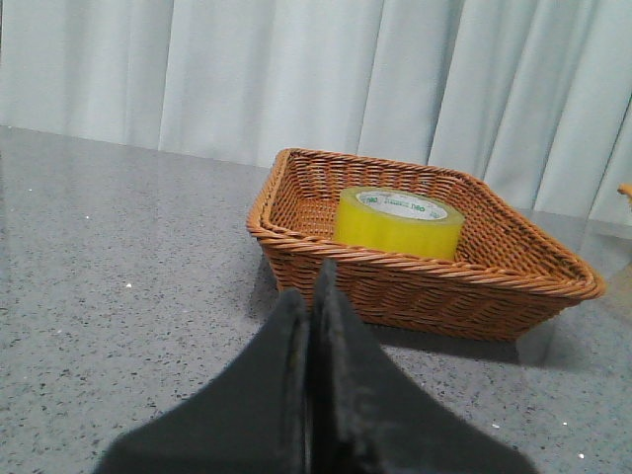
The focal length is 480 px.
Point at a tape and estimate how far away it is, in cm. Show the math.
Position in the image: (385, 219)
Edge pixels: (336, 211), (459, 232)
Span in pixels = √((459 - 336)² + (232 - 211)²) = 125 px
Physical span ≈ 10.4 cm
Depth = focal length · physical span / span in pixels = 480 · 10.4 / 125 = 39.9 cm
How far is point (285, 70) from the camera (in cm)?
73.9
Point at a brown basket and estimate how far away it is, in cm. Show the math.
Position in the image: (512, 276)
Edge pixels: (248, 221), (597, 275)
Span in pixels = √((597 - 248)² + (275 - 221)²) = 353 px
Physical span ≈ 23.4 cm
Depth = focal length · physical span / span in pixels = 480 · 23.4 / 353 = 31.8 cm
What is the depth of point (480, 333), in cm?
34.2
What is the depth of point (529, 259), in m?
0.398
